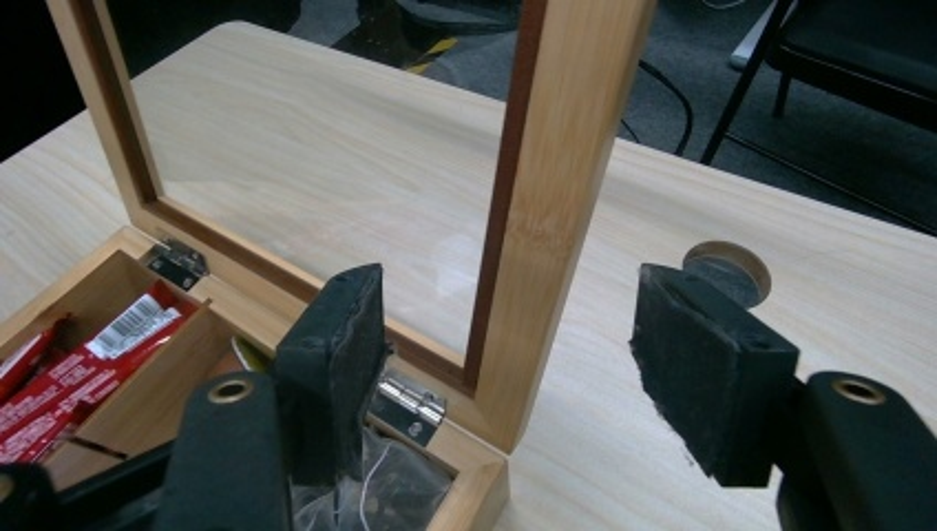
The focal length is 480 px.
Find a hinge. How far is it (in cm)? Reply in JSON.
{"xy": [173, 259], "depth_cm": 23.6}
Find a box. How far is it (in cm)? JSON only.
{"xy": [255, 293], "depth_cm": 21.2}
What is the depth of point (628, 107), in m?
1.326
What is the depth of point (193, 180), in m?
0.211
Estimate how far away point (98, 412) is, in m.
0.190
